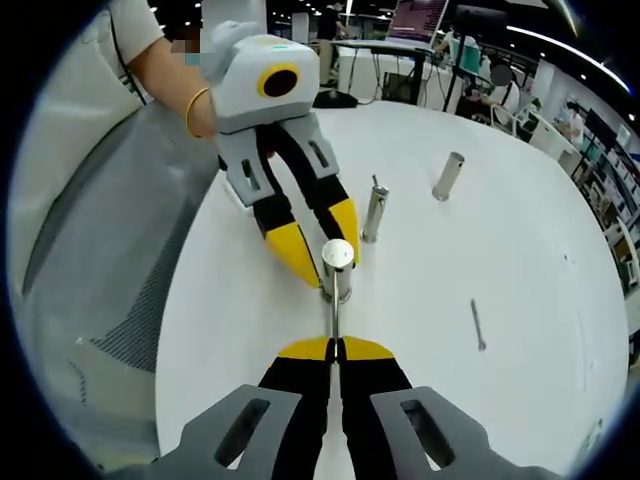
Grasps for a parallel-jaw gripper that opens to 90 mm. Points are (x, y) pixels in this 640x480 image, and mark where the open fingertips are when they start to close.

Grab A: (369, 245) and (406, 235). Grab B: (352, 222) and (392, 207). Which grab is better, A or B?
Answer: B

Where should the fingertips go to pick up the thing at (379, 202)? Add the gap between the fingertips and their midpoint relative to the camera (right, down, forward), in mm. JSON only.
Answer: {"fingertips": [[352, 212], [386, 205]], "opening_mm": 35, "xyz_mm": [36, -32, 187]}

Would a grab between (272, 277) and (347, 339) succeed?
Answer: No

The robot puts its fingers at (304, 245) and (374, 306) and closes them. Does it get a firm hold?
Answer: Yes

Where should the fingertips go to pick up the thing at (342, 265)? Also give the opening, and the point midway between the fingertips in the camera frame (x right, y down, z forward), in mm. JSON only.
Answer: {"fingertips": [[309, 263], [359, 295]], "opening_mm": 43, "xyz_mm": [2, 24, 147]}

